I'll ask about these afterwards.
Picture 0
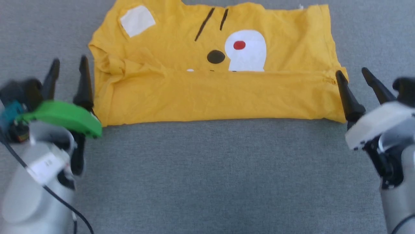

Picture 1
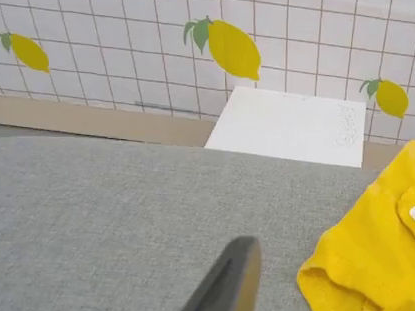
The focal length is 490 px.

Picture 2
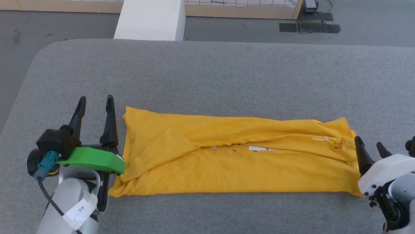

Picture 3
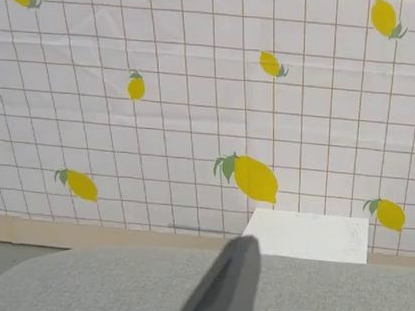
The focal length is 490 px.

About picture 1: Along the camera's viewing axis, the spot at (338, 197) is 28.9 centimetres out.
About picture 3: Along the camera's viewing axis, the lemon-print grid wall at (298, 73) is 82.4 centimetres out.
